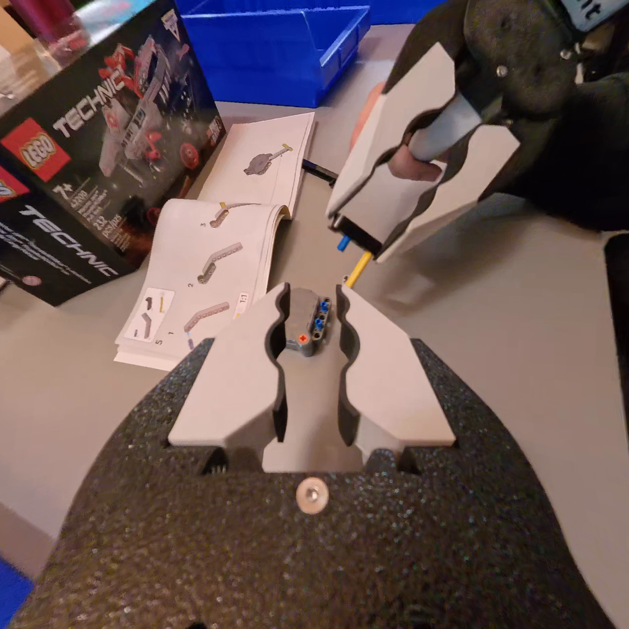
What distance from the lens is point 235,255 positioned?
25.0 cm

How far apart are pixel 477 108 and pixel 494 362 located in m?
0.167

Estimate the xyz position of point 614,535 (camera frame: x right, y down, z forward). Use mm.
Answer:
(164, 121, 145)

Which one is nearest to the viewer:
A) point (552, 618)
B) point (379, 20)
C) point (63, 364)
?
point (552, 618)

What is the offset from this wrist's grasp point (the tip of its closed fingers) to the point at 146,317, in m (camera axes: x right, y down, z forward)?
(-0.161, 0.017, 0.101)

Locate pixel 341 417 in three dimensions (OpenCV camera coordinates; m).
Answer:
(0.008, 0.030, 0.077)

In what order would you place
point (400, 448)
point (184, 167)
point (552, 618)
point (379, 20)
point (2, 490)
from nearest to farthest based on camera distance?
point (552, 618) → point (400, 448) → point (2, 490) → point (184, 167) → point (379, 20)

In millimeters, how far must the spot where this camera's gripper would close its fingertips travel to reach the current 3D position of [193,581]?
127

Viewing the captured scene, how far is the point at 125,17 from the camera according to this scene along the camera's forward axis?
0.802 feet

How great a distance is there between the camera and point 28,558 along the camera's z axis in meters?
0.175

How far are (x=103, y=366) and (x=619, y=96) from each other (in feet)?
1.525

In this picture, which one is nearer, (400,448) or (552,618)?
(552,618)

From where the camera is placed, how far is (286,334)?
20.3 centimetres

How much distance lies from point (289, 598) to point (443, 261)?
25.3 centimetres

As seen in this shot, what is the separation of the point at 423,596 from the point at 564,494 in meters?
0.187

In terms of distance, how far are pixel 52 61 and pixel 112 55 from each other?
0.045 m

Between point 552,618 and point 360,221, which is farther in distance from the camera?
point 360,221

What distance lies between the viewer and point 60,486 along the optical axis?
19.4cm

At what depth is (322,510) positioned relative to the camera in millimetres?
50

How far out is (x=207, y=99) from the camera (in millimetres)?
350

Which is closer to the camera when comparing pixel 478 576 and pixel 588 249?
pixel 478 576

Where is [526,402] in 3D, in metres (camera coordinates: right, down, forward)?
(0.145, 0.060, 0.180)

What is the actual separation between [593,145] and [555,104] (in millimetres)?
107

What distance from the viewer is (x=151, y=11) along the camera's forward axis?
258mm

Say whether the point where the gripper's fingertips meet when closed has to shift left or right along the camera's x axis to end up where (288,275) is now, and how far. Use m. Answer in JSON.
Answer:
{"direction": "left", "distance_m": 0.026}

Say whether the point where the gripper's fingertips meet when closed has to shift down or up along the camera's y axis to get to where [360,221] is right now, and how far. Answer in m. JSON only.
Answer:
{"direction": "up", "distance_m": 0.084}

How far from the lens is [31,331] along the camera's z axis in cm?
26.6
